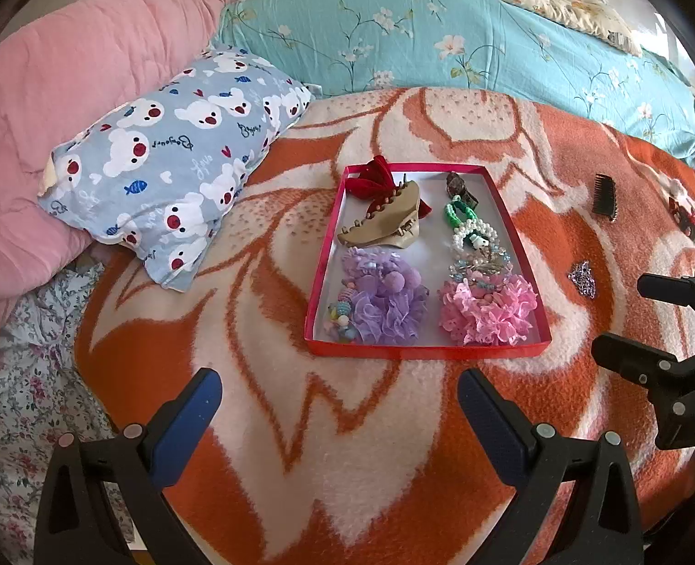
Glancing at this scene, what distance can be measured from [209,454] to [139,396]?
0.12 metres

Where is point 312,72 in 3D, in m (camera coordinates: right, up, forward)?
(-0.077, 0.490, 0.523)

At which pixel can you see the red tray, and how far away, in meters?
[426, 348], 0.208 meters

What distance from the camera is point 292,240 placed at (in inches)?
13.55

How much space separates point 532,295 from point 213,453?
319 mm

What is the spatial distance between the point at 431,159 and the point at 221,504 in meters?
0.53

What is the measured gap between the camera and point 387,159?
1.428ft

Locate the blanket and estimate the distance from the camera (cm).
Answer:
(352, 447), 17.3 cm

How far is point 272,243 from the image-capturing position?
0.34m

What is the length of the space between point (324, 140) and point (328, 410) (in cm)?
47.1

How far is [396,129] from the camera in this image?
46.8 cm

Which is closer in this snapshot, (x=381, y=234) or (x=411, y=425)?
(x=411, y=425)

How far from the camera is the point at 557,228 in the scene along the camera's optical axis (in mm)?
309

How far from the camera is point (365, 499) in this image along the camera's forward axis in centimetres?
14.8

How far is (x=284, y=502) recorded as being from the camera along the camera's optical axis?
16.6 centimetres

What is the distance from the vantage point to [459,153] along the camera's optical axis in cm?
41.7

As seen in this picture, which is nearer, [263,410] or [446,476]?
[446,476]

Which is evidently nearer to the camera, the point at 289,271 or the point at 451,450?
the point at 451,450

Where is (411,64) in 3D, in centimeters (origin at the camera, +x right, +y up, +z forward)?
(13.9, 46.5, 45.9)
